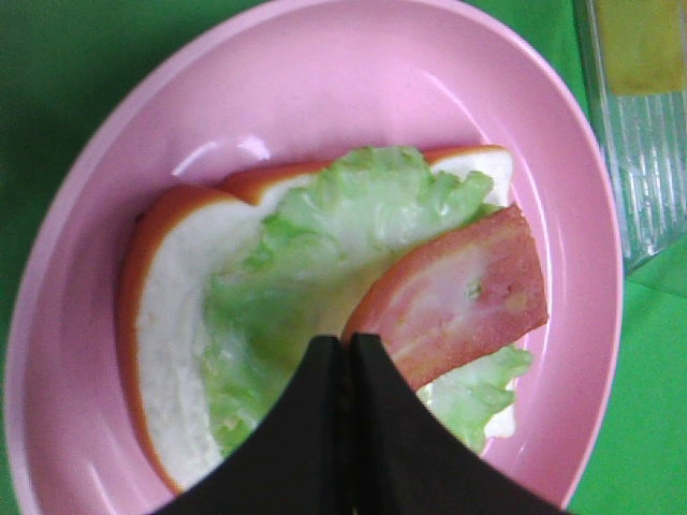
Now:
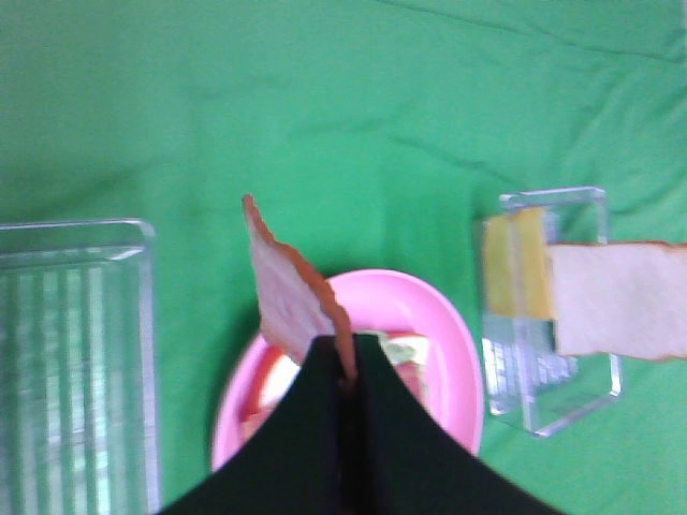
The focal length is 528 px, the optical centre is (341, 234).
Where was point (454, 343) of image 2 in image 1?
[559, 155]
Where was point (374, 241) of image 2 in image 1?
out of view
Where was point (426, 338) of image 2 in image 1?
[507, 152]
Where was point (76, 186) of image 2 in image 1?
out of view
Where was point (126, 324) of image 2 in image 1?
out of view
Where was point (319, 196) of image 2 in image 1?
out of view
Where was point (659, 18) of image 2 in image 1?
out of view
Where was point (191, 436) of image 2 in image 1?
out of view
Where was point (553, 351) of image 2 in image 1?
out of view
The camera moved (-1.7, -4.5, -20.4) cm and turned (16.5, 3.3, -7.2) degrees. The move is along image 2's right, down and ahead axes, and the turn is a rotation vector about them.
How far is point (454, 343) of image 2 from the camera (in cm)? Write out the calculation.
Match in image 1: (559, 155)
Lens distortion: small
With the camera's turn undone = (559, 155) rotated by (-16.5, -3.3, 7.2) degrees = (524, 334)
Parallax in x = 524 - 454 = 70 px
Pixels from centre = 524 - 341 = 183 px
Depth = (focal length * move right - pixels from centre * move ahead) / parallax = (528 * (-1.7) - 183 * (-20.4)) / 70 = (-897.6 - (-3733.2)) / 70 = 2835.6 / 70 = 40.5 cm
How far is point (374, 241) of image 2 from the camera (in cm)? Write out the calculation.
Match in image 1: out of view, so can't triangulate
Depth by eye ≈ 39.9 cm
